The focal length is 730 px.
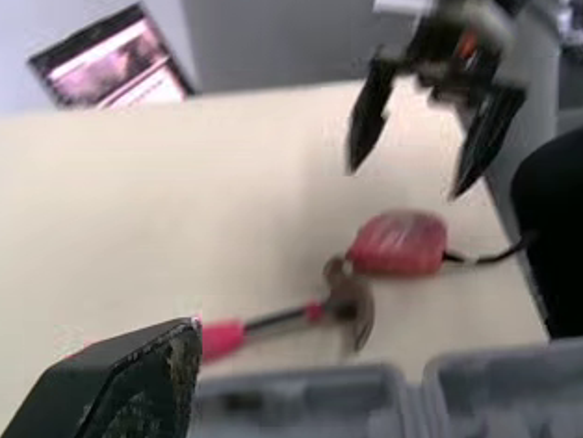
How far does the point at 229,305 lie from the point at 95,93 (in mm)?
649

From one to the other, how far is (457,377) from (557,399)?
4.6 cm

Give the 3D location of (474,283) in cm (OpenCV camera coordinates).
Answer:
(10.6, 3.7, 41.2)

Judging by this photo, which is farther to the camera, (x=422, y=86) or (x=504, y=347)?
(x=422, y=86)

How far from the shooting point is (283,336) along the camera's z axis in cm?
39.9

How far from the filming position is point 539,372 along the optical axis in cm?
32.0

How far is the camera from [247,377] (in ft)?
1.151

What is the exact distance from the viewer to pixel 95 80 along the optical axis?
101.7cm

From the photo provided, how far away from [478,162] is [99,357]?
0.377 m

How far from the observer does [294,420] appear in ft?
1.080

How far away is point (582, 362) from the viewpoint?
32.1cm

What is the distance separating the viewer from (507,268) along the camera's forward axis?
0.420 m

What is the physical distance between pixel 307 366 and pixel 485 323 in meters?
0.097

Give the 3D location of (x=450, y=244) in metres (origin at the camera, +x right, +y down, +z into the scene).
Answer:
(0.100, 0.016, 0.452)

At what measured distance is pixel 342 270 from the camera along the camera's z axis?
432mm

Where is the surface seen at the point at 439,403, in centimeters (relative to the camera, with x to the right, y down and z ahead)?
(6.5, 8.1, 31.1)

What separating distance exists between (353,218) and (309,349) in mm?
136

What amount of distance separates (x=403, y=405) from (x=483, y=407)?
0.035 m

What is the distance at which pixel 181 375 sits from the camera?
97 mm
